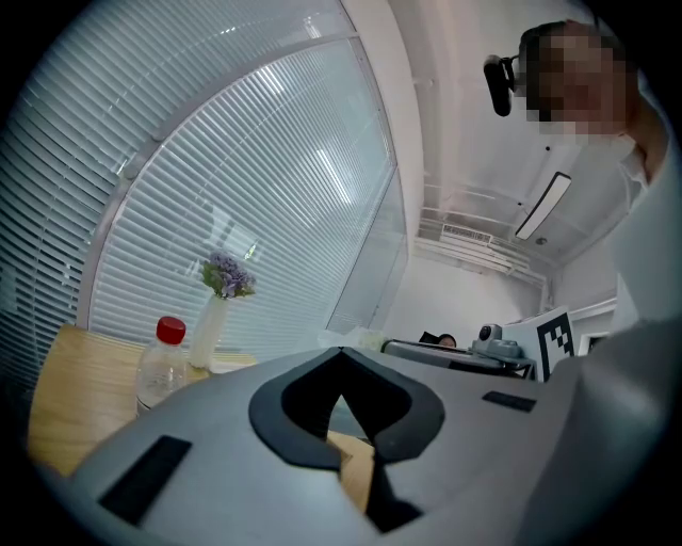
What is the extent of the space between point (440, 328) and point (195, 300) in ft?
10.256

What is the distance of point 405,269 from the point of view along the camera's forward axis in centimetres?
302.7

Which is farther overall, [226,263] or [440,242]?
[440,242]

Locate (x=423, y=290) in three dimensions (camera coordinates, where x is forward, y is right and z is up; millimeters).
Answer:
(2789, 1541, -364)

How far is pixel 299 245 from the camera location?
0.653 metres

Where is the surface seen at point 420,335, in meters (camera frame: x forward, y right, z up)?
(2.501, 1.372, -1.111)

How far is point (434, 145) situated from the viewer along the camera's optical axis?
5.767 ft

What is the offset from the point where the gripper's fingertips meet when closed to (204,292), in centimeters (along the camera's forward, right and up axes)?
(26.7, -39.8, -0.9)

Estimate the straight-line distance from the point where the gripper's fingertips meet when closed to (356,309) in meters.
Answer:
1.299

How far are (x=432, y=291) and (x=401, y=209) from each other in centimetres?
181.2

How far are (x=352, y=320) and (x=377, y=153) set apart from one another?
4.369 feet

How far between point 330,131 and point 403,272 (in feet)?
8.912

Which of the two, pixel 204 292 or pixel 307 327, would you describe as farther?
pixel 307 327

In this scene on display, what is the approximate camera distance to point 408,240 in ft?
8.125

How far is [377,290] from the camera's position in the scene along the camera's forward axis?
1.759m

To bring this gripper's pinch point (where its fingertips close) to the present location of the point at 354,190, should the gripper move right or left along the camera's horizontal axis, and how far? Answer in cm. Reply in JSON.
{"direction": "right", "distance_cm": 7.0}

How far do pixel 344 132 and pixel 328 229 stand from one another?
0.499 meters

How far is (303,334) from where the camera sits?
838 mm

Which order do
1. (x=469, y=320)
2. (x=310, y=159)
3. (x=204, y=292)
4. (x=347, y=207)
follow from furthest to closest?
(x=469, y=320) > (x=347, y=207) > (x=310, y=159) > (x=204, y=292)

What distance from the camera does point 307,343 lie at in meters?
0.898

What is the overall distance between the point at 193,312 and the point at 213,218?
0.275 m

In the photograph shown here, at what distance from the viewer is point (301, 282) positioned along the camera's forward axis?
720 mm

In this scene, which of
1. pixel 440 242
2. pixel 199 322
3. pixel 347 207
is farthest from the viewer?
pixel 440 242

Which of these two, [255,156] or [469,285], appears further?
[469,285]

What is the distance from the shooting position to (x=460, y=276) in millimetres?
2686

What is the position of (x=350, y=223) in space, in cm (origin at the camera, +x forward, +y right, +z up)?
(92.2, 5.5, 28.0)

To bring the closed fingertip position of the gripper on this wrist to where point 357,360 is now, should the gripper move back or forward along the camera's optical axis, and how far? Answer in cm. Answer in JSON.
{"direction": "back", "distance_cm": 2.2}
